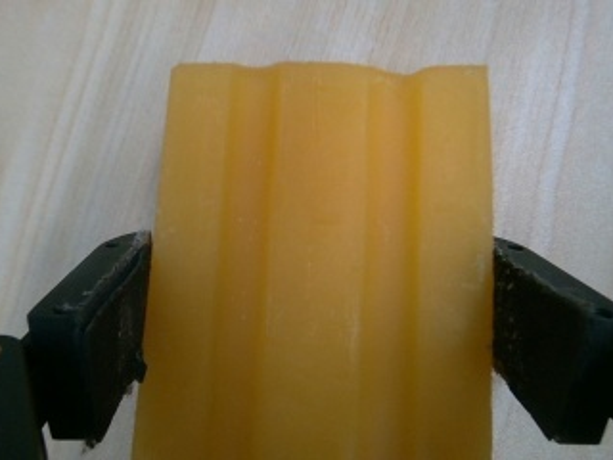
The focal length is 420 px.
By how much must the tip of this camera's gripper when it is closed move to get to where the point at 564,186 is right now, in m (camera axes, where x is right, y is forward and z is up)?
(0.071, 0.006, 0.019)

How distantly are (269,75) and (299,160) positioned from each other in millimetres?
19

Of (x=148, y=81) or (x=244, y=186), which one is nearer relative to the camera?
(x=244, y=186)

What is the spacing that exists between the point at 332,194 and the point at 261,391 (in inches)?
1.49

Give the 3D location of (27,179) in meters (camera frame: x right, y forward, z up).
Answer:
(-0.086, 0.121, 0.016)

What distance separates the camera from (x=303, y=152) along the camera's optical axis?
0.079 meters

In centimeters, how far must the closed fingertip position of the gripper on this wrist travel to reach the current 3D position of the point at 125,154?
6.3

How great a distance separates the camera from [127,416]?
95 mm

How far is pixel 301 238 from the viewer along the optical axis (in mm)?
77

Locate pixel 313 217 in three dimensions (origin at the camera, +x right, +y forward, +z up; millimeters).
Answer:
(1, 77, 2)

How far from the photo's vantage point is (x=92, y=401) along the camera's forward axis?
6.3cm

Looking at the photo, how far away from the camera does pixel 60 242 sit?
11.9 cm

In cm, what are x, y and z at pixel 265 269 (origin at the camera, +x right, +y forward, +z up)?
(-0.8, 7.6, -0.7)

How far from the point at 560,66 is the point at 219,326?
0.120m

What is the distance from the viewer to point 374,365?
0.075 m

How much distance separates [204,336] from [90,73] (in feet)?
0.325

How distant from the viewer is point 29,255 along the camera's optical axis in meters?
0.118

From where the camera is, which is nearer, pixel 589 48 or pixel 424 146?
pixel 424 146

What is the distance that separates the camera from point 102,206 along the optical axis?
120 millimetres

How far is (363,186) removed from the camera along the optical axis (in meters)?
0.079

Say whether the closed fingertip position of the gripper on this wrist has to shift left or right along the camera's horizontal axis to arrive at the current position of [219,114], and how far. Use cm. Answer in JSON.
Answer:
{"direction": "left", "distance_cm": 1.7}

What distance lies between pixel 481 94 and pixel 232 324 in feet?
0.229

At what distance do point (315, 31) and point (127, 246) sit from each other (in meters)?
0.087

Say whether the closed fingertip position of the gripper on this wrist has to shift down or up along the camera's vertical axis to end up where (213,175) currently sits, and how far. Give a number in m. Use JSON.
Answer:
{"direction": "up", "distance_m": 0.018}

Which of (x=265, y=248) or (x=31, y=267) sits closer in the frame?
(x=265, y=248)
